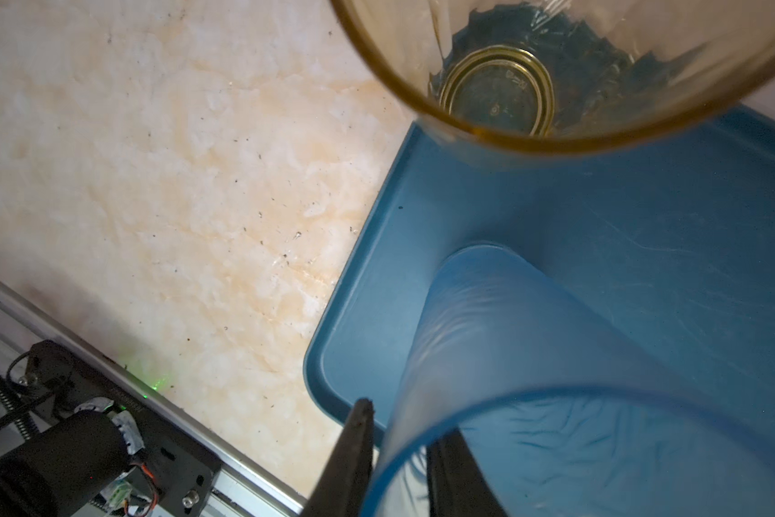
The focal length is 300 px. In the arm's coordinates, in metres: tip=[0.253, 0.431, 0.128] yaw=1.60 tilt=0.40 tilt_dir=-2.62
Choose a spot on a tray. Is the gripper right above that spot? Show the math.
Tray: at (679, 229)
Going straight down, the gripper lands at: (430, 313)
Offset right in the image ≈ 0.137 m
Offset up in the image ≈ 0.055 m
Image right, in the arm's axes = (cos(yaw), sin(yaw)) = (cos(1.60), sin(1.60)) = (-0.029, 1.000)
Image up, in the arm's axes = (-sin(yaw), cos(yaw)) = (-1.000, -0.029)
Move = offset right * image right + offset up * image up = 0.137 * (-0.029, 1.000) + 0.055 * (-1.000, -0.029) = (-0.059, 0.135) m
Goal = tip + move = (0.253, 0.431) + (-0.059, 0.135) = (0.194, 0.566) m
Distance to move = sqrt((-0.059)^2 + 0.135^2) = 0.147 m
Lined up (within 0.02 m)? 0.147 >= 0.02, so no
